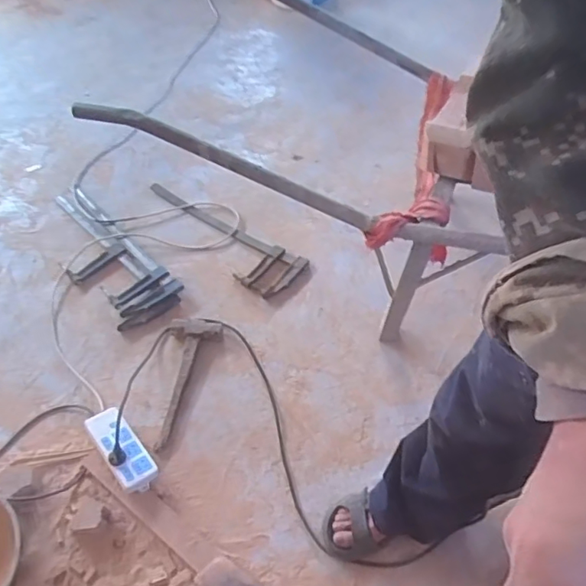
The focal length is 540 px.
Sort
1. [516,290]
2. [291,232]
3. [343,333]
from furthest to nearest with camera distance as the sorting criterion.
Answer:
[291,232] > [343,333] > [516,290]

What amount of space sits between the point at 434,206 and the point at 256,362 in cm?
55.3

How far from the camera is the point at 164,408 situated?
4.084ft

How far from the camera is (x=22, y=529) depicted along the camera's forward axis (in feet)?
3.466

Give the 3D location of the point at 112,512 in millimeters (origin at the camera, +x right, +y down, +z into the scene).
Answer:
(-366, 446, 1082)

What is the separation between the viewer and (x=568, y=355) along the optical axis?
0.872ft

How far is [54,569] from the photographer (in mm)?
1028

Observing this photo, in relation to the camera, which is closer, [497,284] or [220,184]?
[497,284]

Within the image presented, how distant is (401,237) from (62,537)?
2.968ft

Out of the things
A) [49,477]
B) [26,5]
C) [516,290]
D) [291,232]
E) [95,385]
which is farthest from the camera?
[26,5]

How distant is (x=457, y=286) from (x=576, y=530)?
126.9 centimetres

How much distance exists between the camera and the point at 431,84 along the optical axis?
1.465 m

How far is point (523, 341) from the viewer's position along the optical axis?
0.286m

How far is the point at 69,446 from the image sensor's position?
1.164 metres

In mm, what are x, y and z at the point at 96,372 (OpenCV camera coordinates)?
(-470, 190, 1268)

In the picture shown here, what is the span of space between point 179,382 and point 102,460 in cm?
23.2

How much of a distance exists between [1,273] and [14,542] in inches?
27.99

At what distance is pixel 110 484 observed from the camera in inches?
43.57

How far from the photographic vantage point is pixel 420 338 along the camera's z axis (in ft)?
4.564

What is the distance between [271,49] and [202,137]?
0.603 meters

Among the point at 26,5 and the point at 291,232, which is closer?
the point at 291,232

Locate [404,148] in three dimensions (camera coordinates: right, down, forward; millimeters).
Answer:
(386, -506, 1869)

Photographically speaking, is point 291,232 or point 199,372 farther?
point 291,232
